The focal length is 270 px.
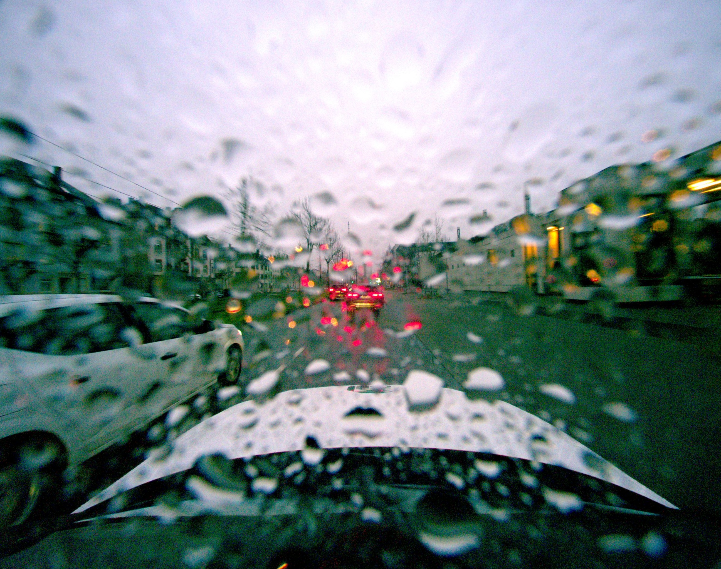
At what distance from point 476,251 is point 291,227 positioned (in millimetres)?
20552

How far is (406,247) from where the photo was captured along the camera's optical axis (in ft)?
124

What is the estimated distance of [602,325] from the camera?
7278mm

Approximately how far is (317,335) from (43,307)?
6443mm

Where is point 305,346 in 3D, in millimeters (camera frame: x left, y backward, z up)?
(1509, -6774, -1566)

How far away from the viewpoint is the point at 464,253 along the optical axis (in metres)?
35.0

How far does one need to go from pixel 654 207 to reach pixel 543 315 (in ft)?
44.8

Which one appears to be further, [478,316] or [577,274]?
[577,274]

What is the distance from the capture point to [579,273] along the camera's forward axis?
42.3ft

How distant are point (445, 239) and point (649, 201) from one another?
17605mm

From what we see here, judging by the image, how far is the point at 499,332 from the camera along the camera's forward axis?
7257 mm

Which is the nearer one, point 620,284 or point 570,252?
point 620,284

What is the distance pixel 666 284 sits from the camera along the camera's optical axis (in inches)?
418

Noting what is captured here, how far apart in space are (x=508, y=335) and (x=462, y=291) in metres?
25.0

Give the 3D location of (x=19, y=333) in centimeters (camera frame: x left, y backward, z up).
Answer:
(233, -181, -34)

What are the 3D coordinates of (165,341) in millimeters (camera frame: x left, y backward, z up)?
(2146, -2889, -622)

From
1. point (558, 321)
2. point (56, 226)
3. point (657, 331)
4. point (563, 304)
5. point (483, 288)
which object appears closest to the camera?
point (657, 331)

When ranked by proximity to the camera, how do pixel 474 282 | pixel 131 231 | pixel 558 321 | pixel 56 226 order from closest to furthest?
pixel 558 321 < pixel 56 226 < pixel 474 282 < pixel 131 231

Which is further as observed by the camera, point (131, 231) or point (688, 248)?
point (131, 231)

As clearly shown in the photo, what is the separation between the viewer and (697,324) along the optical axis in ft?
21.5

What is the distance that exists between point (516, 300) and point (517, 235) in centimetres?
860

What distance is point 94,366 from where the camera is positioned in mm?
2115

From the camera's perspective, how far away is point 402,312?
14.1 metres
